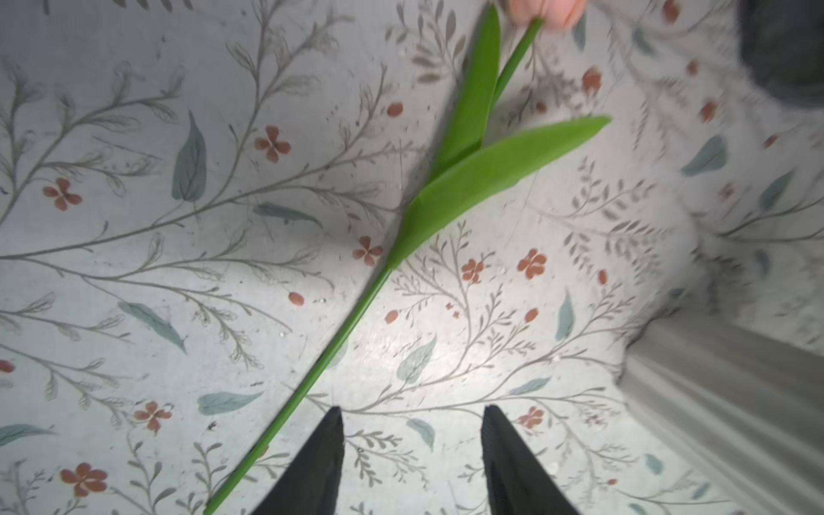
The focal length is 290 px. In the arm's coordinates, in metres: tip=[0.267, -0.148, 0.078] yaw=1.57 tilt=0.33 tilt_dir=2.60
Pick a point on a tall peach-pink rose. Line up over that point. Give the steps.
Tall peach-pink rose: pixel (562, 20)
Spot straight below the gripper: (388, 335)
Offset right in the picture ≈ 0.083 m
Offset up in the picture ≈ 0.144 m
Picture right, in the arm's axes = (cos(yaw), sin(yaw)) = (cos(1.57), sin(1.57)) = (0.001, 1.000)
Picture up, in the arm's axes = (-sin(yaw), cos(yaw)) = (-1.000, 0.001)
Move = offset right * picture right + offset up * picture up = 0.083 * (0.001, 1.000) + 0.144 * (-1.000, 0.001) = (-0.144, 0.083) m
Target = tip + move = (0.267, -0.148) + (-0.144, 0.083) = (0.123, -0.065) m
Length of the move = sqrt((-0.144)^2 + 0.083^2) = 0.166 m
Lined up already (within 0.02 m)? 0.166 >= 0.02, so no
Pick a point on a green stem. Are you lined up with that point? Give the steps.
Green stem: pixel (367, 297)
Spot straight below the gripper: (388, 335)
Offset right in the picture ≈ -0.010 m
Offset up in the picture ≈ 0.022 m
Picture right, in the arm's axes = (cos(yaw), sin(yaw)) = (cos(1.57), sin(1.57)) = (0.001, 1.000)
Picture up, in the arm's axes = (-sin(yaw), cos(yaw)) = (-1.000, 0.001)
Move = offset right * picture right + offset up * picture up = -0.010 * (0.001, 1.000) + 0.022 * (-1.000, 0.001) = (-0.022, -0.010) m
Target = tip + move = (0.267, -0.148) + (-0.022, -0.010) = (0.245, -0.158) m
Length of the move = sqrt((-0.022)^2 + (-0.010)^2) = 0.024 m
Lined up (within 0.02 m)? 0.024 >= 0.02, so no
